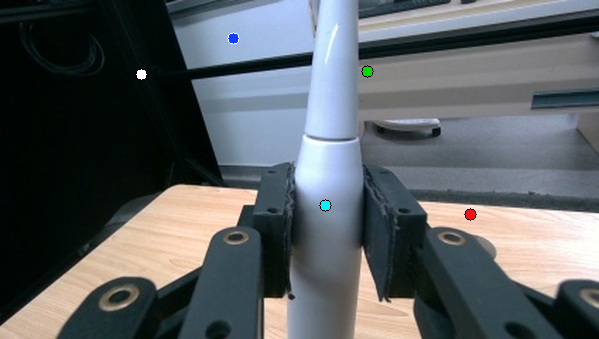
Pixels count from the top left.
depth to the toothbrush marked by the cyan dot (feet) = 0.3
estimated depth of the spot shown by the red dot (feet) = 1.3
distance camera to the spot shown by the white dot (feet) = 4.1
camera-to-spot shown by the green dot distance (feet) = 4.2
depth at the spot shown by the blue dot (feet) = 4.5
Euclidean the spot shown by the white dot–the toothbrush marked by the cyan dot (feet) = 4.5
